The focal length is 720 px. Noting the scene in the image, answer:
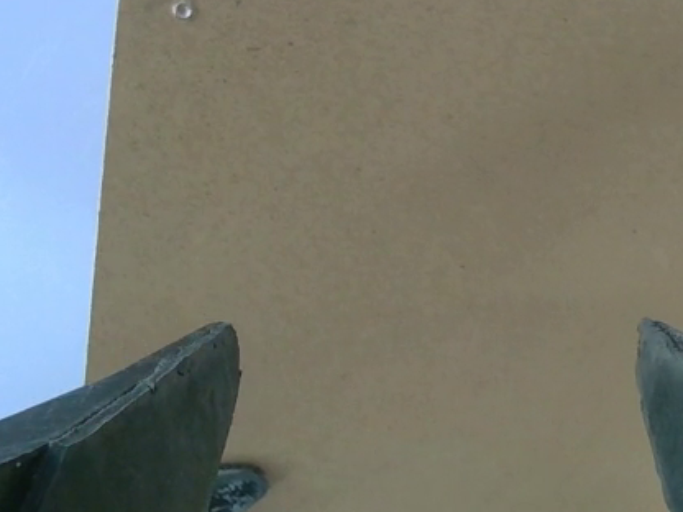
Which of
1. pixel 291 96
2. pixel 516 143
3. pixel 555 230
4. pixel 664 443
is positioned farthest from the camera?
pixel 555 230

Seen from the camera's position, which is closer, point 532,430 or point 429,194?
point 429,194

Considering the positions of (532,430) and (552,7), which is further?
(532,430)

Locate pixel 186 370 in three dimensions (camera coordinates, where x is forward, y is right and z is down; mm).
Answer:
(122, -25, 18)

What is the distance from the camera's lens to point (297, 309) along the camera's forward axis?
0.226 m

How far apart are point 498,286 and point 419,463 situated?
0.268 ft

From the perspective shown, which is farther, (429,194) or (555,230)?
(555,230)

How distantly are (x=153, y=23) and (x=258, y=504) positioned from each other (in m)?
0.169

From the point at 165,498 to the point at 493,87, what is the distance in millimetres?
143

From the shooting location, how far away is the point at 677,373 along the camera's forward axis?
11.5 centimetres

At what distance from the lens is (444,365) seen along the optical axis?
0.255 metres

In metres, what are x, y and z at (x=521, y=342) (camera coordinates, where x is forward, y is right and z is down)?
(0.260, 0.067, 0.032)

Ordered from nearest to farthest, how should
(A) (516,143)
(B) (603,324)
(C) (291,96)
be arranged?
(C) (291,96), (A) (516,143), (B) (603,324)

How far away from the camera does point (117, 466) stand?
9.8cm

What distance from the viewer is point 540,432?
0.956ft

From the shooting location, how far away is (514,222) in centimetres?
23.1

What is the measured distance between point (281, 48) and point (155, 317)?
0.282 ft

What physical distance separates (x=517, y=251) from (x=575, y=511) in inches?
6.26

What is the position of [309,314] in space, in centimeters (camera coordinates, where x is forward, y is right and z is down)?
(22.8, -0.9, 1.8)

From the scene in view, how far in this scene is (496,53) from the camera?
0.198 metres

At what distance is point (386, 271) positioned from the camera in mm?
227

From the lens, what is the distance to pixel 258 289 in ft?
0.717

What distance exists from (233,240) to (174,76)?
0.050 m
